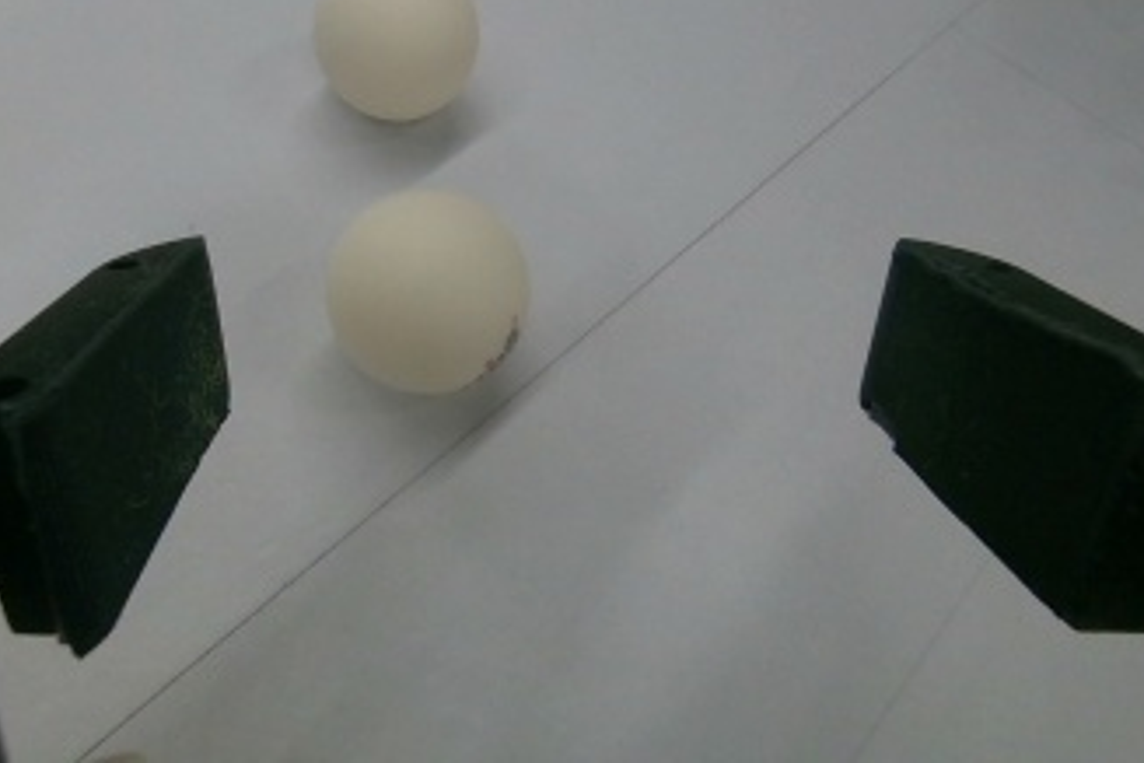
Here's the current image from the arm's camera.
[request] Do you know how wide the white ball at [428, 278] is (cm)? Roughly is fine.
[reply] Around 4 cm across.
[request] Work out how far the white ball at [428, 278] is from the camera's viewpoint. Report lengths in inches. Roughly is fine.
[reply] Roughly 5 in from the viewpoint.
